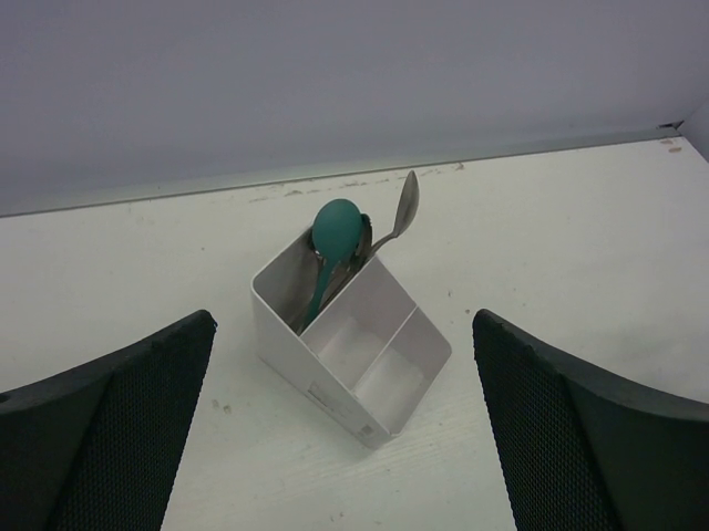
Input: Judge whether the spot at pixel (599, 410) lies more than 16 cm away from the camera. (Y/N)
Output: N.
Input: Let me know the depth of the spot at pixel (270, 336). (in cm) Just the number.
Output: 33.4
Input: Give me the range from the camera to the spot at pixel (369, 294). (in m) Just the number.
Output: 0.380
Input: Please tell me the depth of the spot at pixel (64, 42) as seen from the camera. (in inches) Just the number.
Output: 13.7
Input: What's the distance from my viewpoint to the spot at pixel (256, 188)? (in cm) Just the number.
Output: 50.2
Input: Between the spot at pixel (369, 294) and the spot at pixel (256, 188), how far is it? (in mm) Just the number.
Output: 212
